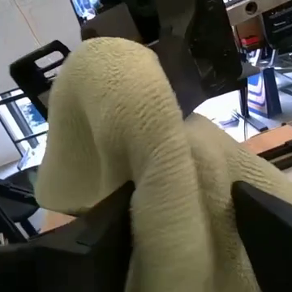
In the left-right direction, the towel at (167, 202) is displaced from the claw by nine millimetres left.
